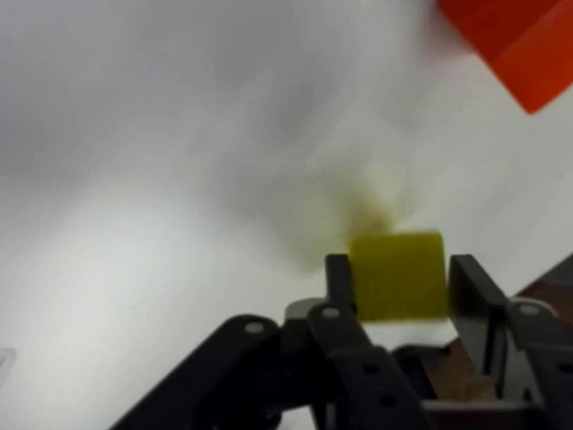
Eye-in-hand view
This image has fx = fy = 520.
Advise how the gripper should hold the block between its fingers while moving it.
Grip opposite sides firmly and evenly.
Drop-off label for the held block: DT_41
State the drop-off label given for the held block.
The drop-off label for the held block is DT_41.
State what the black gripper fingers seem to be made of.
They seem to be made of hard black plastic or metal, with round fasteners at the joints.
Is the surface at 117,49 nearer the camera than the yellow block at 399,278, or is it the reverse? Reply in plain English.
Out of the surface at 117,49 and the yellow block at 399,278, closest to the camera is the surface at 117,49.
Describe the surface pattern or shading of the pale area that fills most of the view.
It looks plain and smooth, with soft grey shadows across it.
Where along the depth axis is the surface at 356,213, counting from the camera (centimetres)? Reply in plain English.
The estimated depth of the surface at 356,213 from the camera is 19.4 centimetres.
